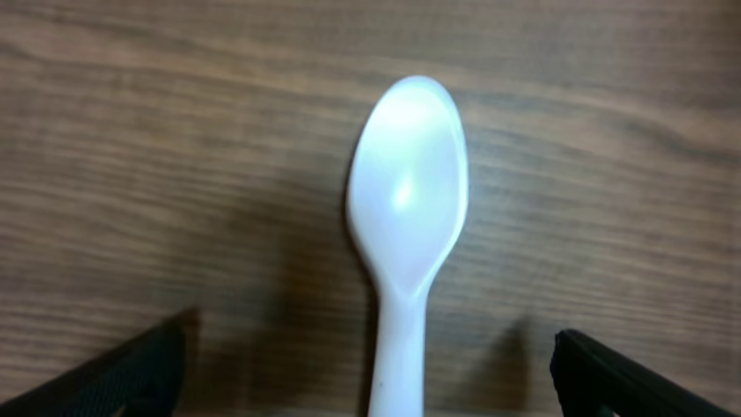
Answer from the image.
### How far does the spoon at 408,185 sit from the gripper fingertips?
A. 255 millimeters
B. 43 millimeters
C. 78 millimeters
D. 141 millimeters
B

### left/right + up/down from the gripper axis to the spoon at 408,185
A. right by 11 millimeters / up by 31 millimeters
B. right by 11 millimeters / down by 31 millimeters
A

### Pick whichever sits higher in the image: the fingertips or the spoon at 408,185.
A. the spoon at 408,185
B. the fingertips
A

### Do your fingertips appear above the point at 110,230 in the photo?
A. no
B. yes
A

